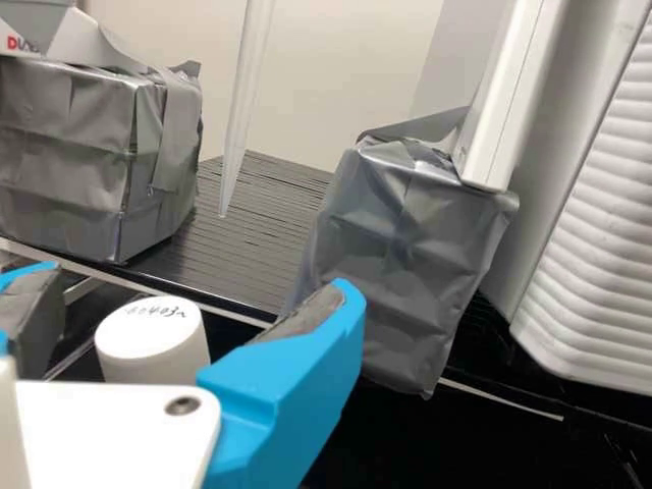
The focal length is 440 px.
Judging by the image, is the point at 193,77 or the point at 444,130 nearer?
the point at 444,130

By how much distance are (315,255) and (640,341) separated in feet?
0.494

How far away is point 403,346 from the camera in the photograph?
0.772 ft

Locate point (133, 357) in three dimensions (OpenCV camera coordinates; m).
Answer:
(-0.065, 0.038, 0.152)

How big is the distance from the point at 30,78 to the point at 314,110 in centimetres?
52.4

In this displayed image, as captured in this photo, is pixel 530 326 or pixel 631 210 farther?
pixel 530 326

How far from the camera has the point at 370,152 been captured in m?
0.209

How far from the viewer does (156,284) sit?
0.928ft

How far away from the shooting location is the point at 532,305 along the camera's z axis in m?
0.220

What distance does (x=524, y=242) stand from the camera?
0.783ft

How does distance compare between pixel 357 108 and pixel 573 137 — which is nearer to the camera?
pixel 573 137

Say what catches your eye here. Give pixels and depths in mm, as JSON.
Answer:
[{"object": "white cap", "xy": [151, 335], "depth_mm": 162}]

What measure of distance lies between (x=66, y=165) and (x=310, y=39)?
0.539 meters

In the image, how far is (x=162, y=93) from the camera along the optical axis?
10.88 inches

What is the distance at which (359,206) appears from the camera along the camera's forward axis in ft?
0.706

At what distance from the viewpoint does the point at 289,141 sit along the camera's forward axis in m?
0.761

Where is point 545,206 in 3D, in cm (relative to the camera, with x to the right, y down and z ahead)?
(11.1, -2.0, 22.7)
